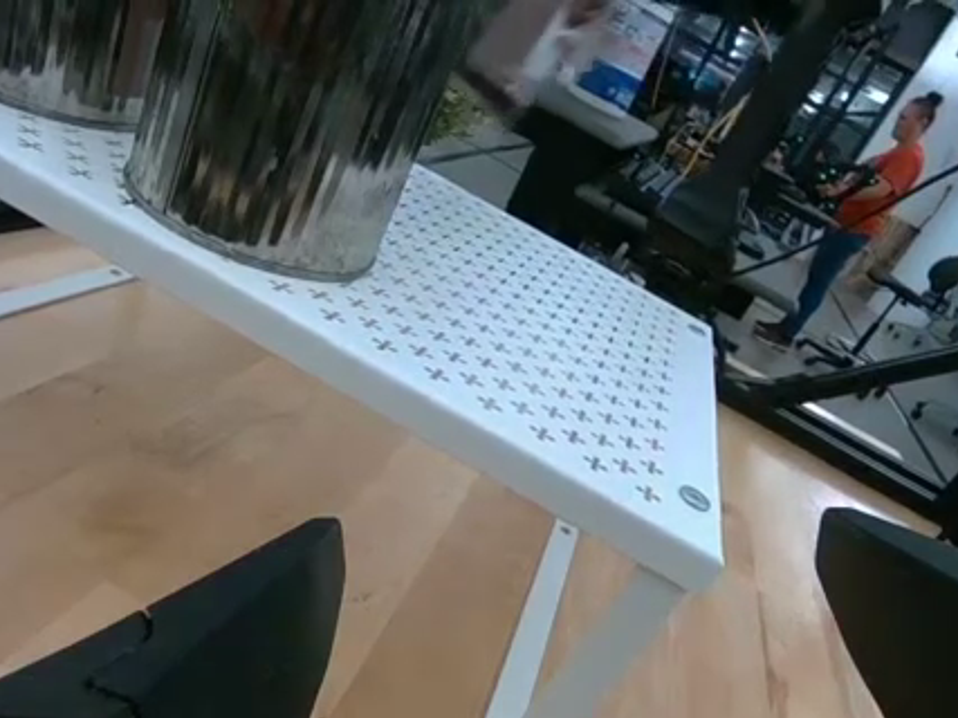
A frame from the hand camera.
Fingertips: closer than 5.4 cm to the white perforated board seen at (539, 369)?
=> No.
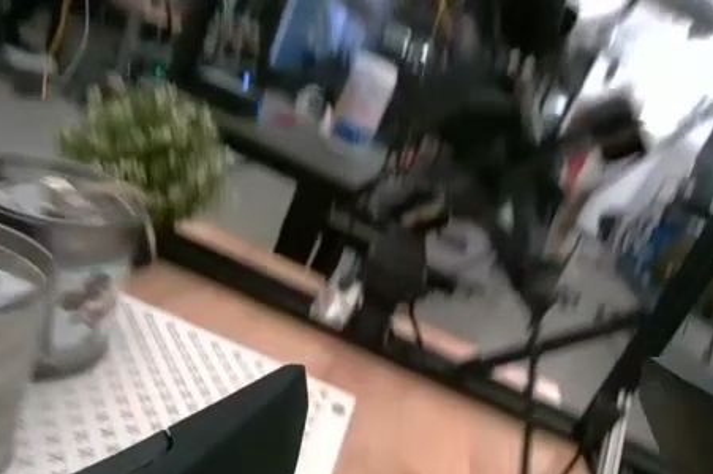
Fingertips: closer than 10 cm to the white perforated board seen at (171, 368)?
=> No.
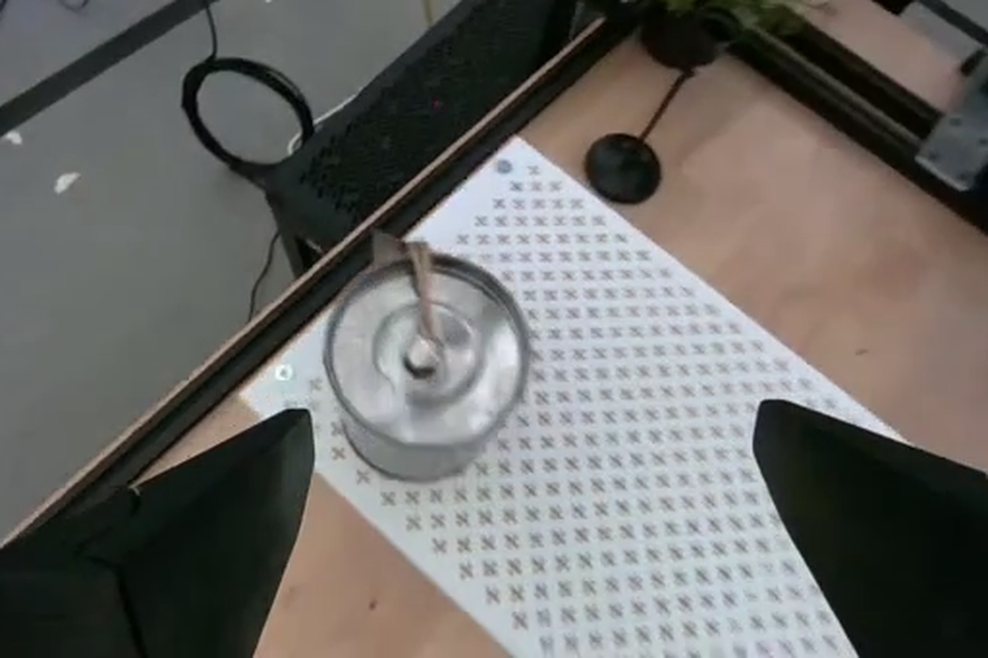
Fingertips: closer than 10 cm to the white perforated board seen at (603, 541)?
=> No.
